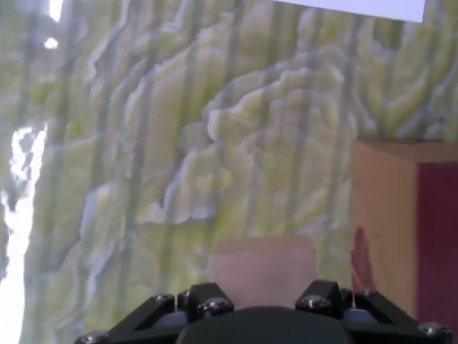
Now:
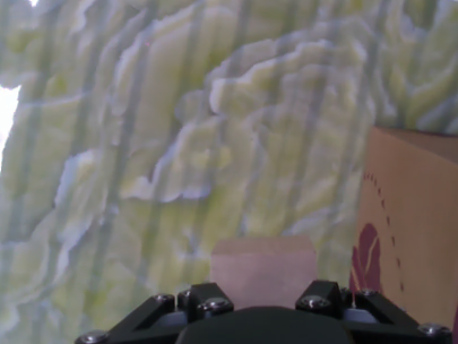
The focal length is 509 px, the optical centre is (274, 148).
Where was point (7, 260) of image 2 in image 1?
[41, 289]
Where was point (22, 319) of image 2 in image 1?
[59, 343]
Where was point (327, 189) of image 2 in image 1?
[321, 200]
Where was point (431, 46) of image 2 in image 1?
[402, 64]
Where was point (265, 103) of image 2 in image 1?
[257, 128]
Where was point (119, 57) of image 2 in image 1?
[127, 100]
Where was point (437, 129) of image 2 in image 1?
[415, 136]
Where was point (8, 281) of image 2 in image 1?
[43, 307]
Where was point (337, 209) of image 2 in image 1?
[332, 218]
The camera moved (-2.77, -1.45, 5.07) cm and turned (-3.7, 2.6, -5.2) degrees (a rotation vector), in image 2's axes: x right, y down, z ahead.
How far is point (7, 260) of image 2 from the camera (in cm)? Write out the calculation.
Match in image 1: (41, 289)
Lens distortion: small
Corrected for the turn = (41, 289) rotated by (3.7, -2.6, 5.2) degrees = (6, 234)
Parallax in y = 234 - 260 = -26 px
Pixels from centre = 234 - 148 = 86 px
Depth = (focal length * move down - pixels from centre * move ahead) / parallax = (509 * (-1.45) - 86 * 5.07) / (-26) = (-738.05 - 436.02) / (-26) = -1174.07 / (-26) = 45.2 cm
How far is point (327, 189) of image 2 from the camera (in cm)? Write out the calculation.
Match in image 1: (321, 200)
Lens distortion: small
Corrected for the turn = (321, 200) rotated by (3.7, -2.6, 5.2) degrees = (294, 170)
Parallax in x = 294 - 327 = -33 px
Pixels from centre = 294 - 274 = 20 px
Depth = (focal length * move right - pixels from centre * move ahead) / parallax = (509 * (-2.77) - 20 * 5.07) / (-33) = (-1409.93 - 101.4) / (-33) = -1511.33 / (-33) = 45.8 cm
